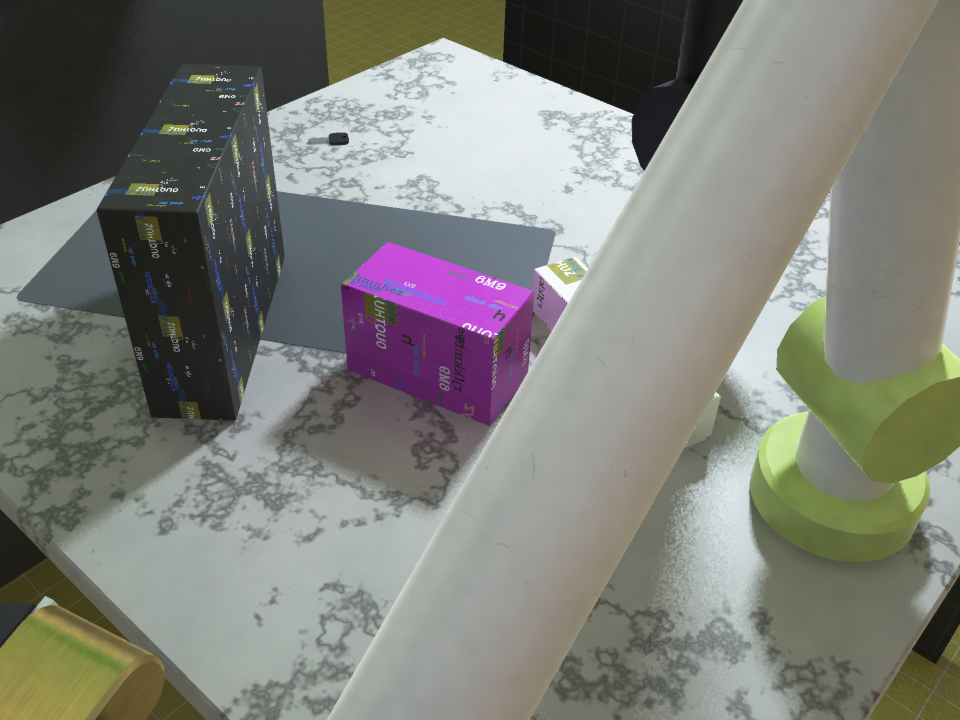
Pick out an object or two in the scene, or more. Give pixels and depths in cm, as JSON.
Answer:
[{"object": "key", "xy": [332, 139], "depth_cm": 98.5}]

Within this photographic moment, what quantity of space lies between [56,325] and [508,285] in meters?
0.354

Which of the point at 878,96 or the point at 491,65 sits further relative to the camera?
the point at 491,65

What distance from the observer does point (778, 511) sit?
0.614 m

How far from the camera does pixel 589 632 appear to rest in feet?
1.866

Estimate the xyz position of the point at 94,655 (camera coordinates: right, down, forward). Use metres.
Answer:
(-0.158, 0.121, 0.406)

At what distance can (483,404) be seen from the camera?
2.233 feet

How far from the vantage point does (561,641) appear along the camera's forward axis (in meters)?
0.332

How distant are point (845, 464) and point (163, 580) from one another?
0.409 meters

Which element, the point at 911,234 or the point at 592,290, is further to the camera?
the point at 911,234

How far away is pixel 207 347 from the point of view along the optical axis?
64.5 cm

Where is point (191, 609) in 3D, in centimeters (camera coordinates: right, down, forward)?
(-16.6, 14.4, 57.3)

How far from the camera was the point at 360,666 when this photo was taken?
0.347 metres

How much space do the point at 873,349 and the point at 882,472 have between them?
8.2cm

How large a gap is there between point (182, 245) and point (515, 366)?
9.42 inches

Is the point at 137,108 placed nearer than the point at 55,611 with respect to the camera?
No

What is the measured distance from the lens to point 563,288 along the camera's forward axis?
0.747 meters

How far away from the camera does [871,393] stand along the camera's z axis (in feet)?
1.763
